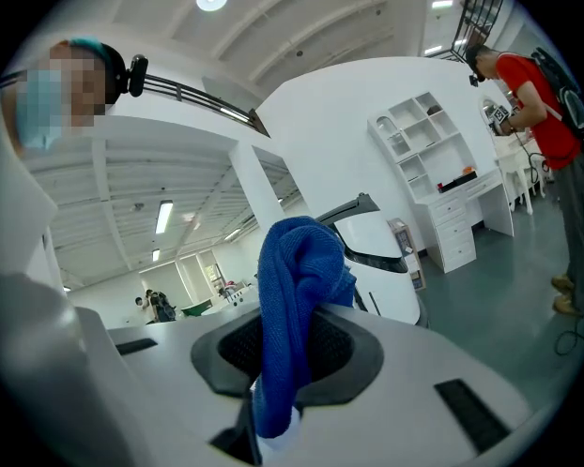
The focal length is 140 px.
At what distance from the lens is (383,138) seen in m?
1.302

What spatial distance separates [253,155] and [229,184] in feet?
3.160

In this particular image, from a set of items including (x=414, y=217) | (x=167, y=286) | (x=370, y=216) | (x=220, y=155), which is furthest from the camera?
(x=167, y=286)

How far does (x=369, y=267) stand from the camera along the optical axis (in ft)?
2.198

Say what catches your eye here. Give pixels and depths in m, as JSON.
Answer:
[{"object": "cloth", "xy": [296, 287], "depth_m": 0.084}]

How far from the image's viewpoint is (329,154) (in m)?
1.878

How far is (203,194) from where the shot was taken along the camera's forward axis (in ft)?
8.378

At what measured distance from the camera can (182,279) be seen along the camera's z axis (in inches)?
163.66

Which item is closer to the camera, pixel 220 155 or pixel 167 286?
pixel 220 155

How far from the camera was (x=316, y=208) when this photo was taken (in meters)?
2.161

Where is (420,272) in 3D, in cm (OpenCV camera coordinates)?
(120.8, 37.3, 105.4)

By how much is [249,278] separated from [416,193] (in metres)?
5.210

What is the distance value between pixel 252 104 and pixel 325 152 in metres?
2.515

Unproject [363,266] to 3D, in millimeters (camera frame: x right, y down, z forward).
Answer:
(370, 173, 680)

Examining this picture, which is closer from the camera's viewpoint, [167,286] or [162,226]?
[162,226]

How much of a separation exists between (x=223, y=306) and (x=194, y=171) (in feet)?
9.333

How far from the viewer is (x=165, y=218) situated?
1930mm

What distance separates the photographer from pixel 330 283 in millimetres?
87
